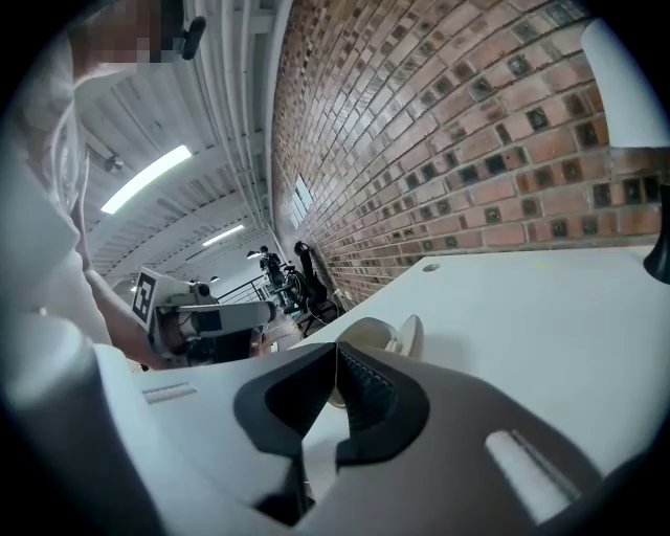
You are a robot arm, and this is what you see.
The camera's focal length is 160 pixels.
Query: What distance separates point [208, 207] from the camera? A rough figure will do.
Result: About 2.9 metres.
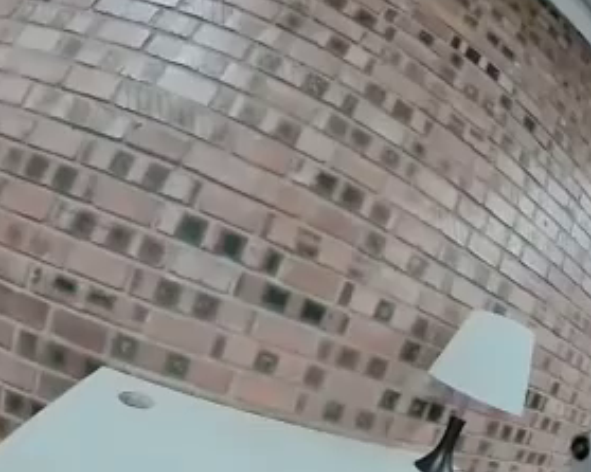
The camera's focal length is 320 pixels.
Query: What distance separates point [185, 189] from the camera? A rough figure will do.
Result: About 0.6 metres.
